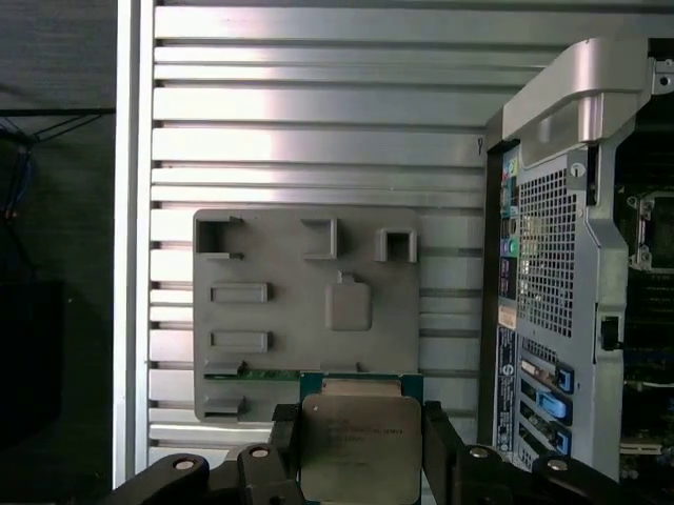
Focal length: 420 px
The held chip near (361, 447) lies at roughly 15 centimetres from the camera.
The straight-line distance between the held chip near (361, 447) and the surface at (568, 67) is 24 centimetres.
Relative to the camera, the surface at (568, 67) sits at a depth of 25 centimetres.
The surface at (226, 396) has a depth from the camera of 40 centimetres.
